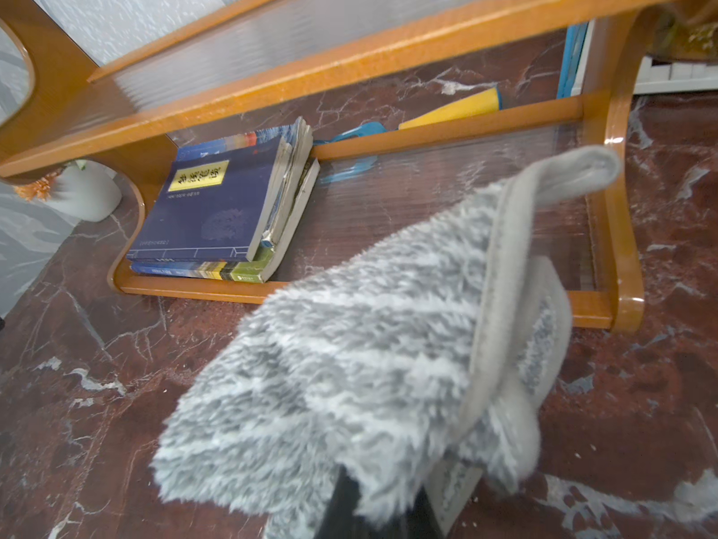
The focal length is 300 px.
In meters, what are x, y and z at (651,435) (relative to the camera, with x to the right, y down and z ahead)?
(0.151, 0.080, 0.146)

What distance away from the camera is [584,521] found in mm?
142

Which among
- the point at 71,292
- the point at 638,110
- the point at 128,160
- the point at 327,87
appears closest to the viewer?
the point at 327,87

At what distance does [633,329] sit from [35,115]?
508 mm

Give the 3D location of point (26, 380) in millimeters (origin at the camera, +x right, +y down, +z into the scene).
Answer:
(-416, 130, 404)

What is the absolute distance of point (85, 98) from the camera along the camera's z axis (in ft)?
1.031

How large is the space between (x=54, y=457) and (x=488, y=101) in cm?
53.4

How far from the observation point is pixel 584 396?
16.5 cm

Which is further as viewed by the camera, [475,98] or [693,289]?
[475,98]

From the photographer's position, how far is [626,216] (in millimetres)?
163

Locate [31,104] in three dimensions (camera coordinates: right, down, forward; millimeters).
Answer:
(-310, -145, 308)

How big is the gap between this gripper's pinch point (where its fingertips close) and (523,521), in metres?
0.121

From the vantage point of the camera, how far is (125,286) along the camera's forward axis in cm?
36.7

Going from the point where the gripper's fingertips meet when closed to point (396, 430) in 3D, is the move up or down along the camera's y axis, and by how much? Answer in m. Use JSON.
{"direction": "up", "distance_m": 0.022}

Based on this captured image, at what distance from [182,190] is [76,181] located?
26.7 centimetres

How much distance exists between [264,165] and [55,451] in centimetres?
33.8

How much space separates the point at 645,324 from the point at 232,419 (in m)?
0.222

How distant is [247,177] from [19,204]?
55.8 centimetres

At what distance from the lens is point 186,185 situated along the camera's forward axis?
0.374 m

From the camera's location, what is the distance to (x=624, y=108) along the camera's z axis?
16.7cm

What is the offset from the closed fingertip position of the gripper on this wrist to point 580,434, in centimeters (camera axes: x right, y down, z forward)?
(11.5, 3.3, 6.4)

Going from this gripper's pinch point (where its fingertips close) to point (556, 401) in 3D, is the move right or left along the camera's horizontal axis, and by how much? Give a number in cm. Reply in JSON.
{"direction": "right", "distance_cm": 10.9}

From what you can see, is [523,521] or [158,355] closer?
[523,521]

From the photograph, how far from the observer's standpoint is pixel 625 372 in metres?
0.163

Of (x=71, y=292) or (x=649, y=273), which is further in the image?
(x=71, y=292)

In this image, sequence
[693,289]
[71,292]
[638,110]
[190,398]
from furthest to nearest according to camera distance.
[71,292]
[638,110]
[693,289]
[190,398]

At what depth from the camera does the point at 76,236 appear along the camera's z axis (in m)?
0.569
